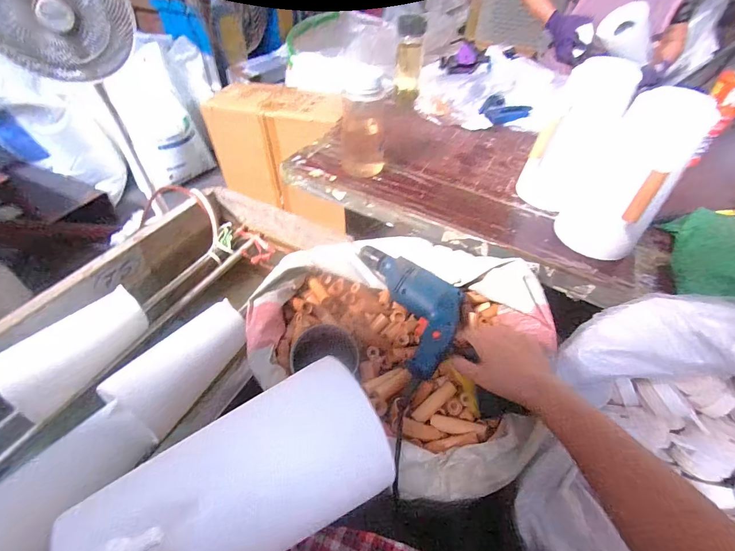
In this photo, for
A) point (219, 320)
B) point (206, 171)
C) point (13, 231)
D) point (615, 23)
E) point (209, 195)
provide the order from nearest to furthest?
1. point (219, 320)
2. point (209, 195)
3. point (13, 231)
4. point (615, 23)
5. point (206, 171)

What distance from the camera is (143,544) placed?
8.05 inches

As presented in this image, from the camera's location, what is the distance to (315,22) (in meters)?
1.374

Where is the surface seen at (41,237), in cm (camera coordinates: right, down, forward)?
(-109.2, -12.9, 118.4)

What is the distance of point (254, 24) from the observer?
2.063 m

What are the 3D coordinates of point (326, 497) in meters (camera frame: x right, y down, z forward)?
(-0.034, 0.181, 0.292)

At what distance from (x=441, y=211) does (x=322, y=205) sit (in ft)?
1.820

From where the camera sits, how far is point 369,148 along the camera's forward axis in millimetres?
737

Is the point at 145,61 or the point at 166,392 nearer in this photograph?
the point at 166,392

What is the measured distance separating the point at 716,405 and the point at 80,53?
1.596 meters

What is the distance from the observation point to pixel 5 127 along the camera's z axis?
1.228 m

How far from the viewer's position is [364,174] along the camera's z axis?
30.07 inches

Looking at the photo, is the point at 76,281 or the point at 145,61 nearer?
the point at 76,281

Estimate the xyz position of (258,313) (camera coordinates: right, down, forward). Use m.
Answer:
(-0.175, 0.061, 0.574)

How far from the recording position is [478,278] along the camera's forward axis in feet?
2.007

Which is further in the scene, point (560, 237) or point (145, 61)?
point (145, 61)

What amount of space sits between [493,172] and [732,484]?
2.142ft

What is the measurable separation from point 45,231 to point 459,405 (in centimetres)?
143.4

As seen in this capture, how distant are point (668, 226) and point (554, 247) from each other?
223mm

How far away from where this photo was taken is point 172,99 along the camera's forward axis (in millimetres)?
1524

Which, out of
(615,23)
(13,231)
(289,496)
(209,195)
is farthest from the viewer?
(615,23)

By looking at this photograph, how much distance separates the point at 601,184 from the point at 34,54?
1.361 meters

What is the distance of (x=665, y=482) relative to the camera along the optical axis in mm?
304
